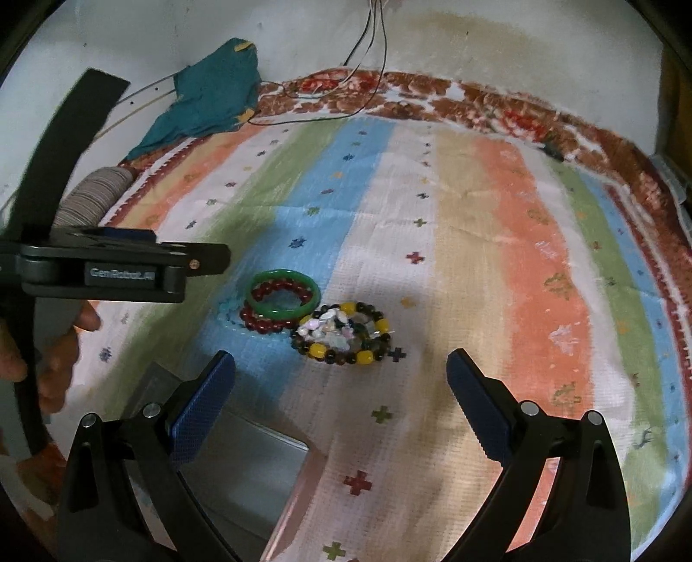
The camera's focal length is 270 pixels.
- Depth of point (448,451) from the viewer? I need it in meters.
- 0.167 m
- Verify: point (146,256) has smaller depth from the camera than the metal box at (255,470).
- yes
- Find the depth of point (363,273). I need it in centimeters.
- 28.5 cm
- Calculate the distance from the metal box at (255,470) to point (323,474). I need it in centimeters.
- 6.8 cm
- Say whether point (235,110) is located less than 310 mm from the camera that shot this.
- no
